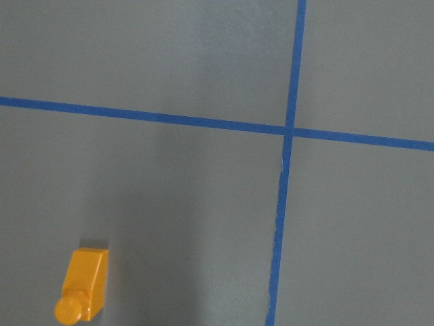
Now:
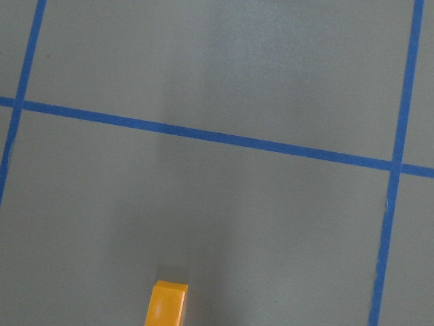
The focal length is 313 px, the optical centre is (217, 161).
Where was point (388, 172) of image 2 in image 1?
[283, 136]
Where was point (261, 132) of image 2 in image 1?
[168, 107]
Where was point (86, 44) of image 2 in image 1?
[1, 34]
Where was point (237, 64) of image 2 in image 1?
[142, 46]
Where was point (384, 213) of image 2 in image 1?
[280, 173]
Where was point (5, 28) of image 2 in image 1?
out of view
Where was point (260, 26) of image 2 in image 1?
[162, 11]
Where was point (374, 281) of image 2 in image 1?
[274, 233]
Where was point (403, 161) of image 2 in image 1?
[294, 126]
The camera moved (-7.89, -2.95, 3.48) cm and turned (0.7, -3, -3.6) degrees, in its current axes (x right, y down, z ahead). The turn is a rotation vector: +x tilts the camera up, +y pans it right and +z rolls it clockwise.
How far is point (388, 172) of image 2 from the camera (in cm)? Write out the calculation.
Match in image 1: (283, 136)
Lens distortion: small
Corrected for the turn = (283, 136) rotated by (-0.7, 3, 3.6) degrees = (302, 144)
Parallax in x = 302 - 388 = -86 px
Pixels from centre = 302 - 217 = 85 px
Depth = (focal length * move right - pixels from centre * move ahead) / parallax = (313 * (-7.89) - 85 * 3.48) / (-86) = (-2469.57 - 295.8) / (-86) = -2765.37 / (-86) = 32.2 cm
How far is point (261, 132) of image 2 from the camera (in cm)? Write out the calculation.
Match in image 1: (168, 107)
Lens distortion: small
Corrected for the turn = (168, 107) rotated by (-0.7, 3, 3.6) degrees = (188, 109)
Parallax in x = 188 - 261 = -73 px
Pixels from centre = 188 - 217 = -29 px
Depth = (focal length * move right - pixels from centre * move ahead) / parallax = (313 * (-7.89) - (-29) * 3.48) / (-73) = (-2469.57 - (-100.92)) / (-73) = -2368.65 / (-73) = 32.4 cm
